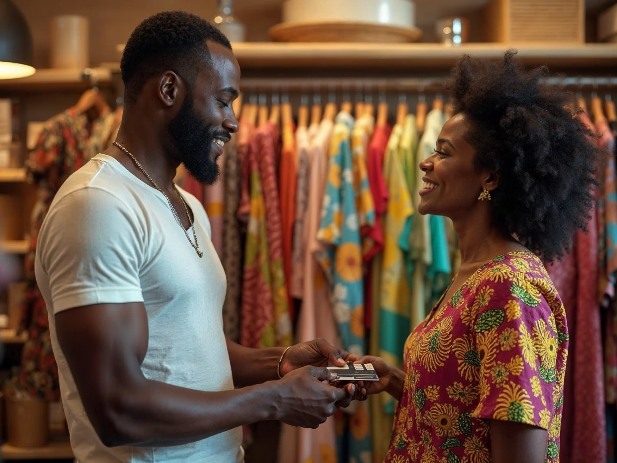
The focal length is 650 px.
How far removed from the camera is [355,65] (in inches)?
111

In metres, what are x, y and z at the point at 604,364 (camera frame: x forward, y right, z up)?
(2.48, 1.14, -0.51)

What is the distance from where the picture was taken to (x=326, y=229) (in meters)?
2.45

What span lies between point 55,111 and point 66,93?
0.35ft

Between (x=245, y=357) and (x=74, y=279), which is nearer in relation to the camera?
(x=74, y=279)

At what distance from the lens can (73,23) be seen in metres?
2.86

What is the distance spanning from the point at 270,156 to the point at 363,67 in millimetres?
700

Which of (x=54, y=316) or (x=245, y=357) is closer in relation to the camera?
(x=54, y=316)

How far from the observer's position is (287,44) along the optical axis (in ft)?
8.80

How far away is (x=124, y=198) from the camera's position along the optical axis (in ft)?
3.80

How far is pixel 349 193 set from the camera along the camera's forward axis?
2.49 metres

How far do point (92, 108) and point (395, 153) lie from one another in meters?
1.35

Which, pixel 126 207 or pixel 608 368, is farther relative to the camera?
pixel 608 368

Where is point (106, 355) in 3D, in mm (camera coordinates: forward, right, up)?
(1053, -328, -201)

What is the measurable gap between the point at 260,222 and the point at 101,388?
152 centimetres

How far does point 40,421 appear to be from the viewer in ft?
8.98

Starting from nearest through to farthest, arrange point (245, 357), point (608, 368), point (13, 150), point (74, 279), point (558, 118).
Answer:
point (74, 279)
point (558, 118)
point (245, 357)
point (608, 368)
point (13, 150)

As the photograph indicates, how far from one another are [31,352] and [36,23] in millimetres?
1557

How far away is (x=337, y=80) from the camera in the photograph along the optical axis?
2827 mm

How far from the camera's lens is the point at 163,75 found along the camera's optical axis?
4.30 ft

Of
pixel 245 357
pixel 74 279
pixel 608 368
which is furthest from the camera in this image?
pixel 608 368

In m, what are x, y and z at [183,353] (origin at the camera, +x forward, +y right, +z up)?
(1.25, -0.24, -0.24)

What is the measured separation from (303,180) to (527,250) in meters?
1.28
